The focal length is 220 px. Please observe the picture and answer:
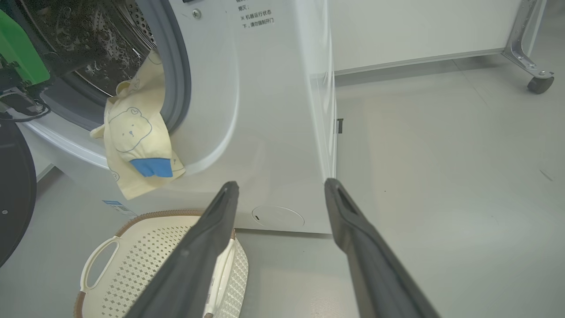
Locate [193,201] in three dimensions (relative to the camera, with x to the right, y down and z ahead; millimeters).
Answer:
(-185, 95, 453)

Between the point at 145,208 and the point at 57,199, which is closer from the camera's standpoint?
the point at 145,208

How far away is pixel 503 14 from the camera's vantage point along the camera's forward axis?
24.51 inches

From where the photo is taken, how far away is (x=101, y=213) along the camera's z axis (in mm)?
718

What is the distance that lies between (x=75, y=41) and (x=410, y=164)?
80.0cm

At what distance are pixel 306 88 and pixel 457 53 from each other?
81.2cm

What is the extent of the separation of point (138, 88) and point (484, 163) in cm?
75.9

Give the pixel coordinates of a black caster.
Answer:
(537, 84)

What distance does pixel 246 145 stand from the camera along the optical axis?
30.0 cm

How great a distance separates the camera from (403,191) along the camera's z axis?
0.511 metres

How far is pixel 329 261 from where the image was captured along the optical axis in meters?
0.439

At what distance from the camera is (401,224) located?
458 millimetres

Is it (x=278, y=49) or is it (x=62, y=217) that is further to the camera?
(x=62, y=217)

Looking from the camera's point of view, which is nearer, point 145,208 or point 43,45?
point 43,45

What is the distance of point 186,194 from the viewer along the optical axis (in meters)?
0.436

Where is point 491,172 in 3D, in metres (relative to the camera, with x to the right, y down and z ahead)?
(0.488, 0.039, 0.487)

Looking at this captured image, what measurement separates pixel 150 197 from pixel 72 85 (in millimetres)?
257

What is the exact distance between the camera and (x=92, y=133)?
13.99 inches
